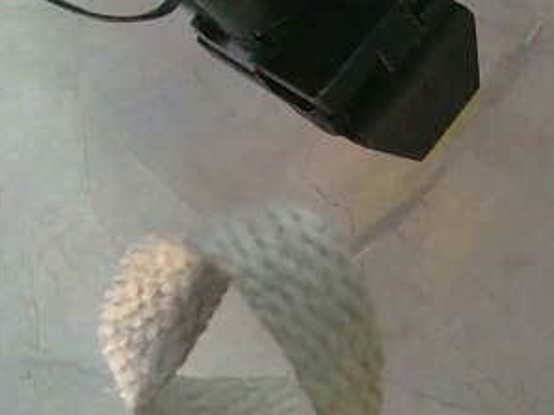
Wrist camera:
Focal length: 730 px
Operator: please estimate depth for the point at (209,179)
A: 24 centimetres B: 16 centimetres C: 11 centimetres D: 36 centimetres
Robot: D
Operator: I'd like to know which is nearer the camera: the point at (324,324) or the point at (246,101).
A: the point at (246,101) B: the point at (324,324)
Robot: B
Operator: Is it the case that the point at (342,389) is closer to the camera than the point at (253,181)?
A: Yes B: No
Robot: A
Operator: camera to the point at (411,410) distance pls
A: 27 centimetres B: 18 centimetres C: 12 centimetres
Robot: A
Operator: the camera and the point at (179,79) more than 60 centimetres apart?
A: No B: Yes
Robot: A
